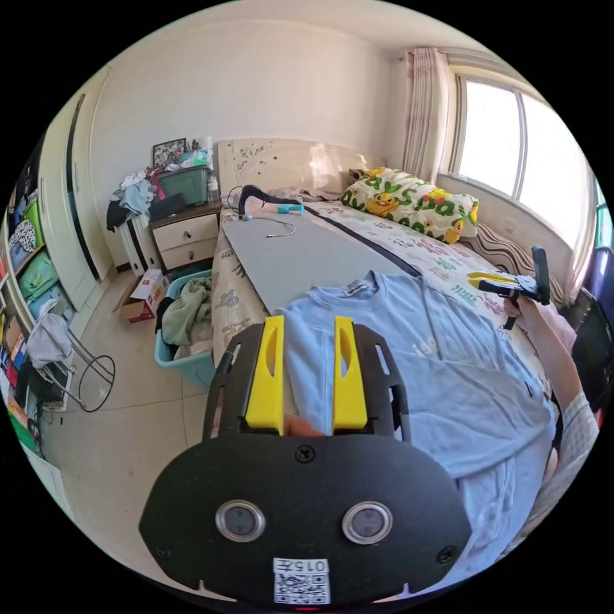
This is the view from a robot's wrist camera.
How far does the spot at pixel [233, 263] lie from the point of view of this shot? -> 0.636 m
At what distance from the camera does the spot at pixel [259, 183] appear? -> 1.638 m
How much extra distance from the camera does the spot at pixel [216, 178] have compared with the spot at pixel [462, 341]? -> 1.071 m
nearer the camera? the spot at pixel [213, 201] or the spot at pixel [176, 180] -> the spot at pixel [176, 180]
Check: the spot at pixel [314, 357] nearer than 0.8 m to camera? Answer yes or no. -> yes
